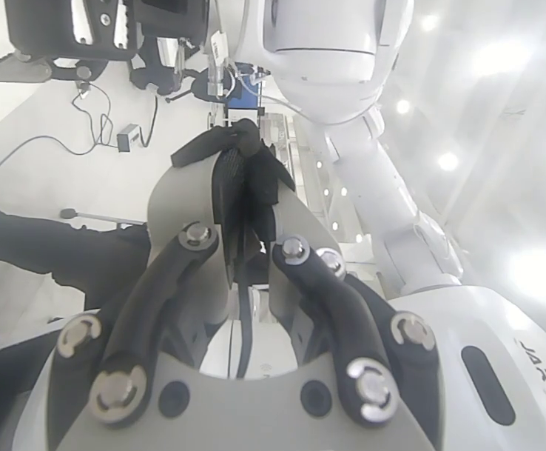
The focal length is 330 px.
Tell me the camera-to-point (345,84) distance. 9.1 inches
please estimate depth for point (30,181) 52.0 inches
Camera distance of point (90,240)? 35.9 inches
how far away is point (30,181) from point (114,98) 35.5 inches
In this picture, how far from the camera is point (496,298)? 19.0 inches
